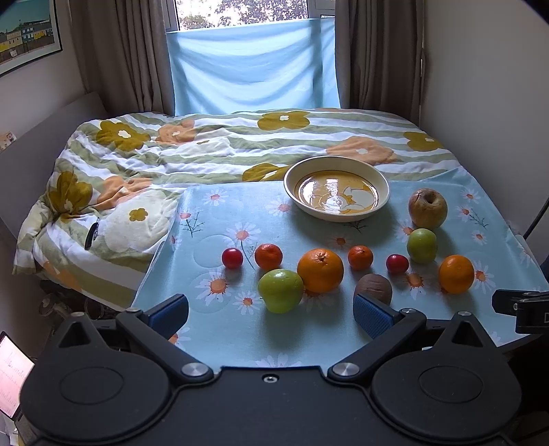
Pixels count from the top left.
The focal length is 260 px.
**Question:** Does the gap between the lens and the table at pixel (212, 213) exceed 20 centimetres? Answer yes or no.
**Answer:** yes

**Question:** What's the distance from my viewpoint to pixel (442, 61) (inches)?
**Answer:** 35 inches

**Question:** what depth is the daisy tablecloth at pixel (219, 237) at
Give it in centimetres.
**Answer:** 42 centimetres

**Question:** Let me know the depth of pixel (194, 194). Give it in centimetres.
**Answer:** 51 centimetres

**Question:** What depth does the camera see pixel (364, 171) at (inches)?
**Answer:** 19 inches

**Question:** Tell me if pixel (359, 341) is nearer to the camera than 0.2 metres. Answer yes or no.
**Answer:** no

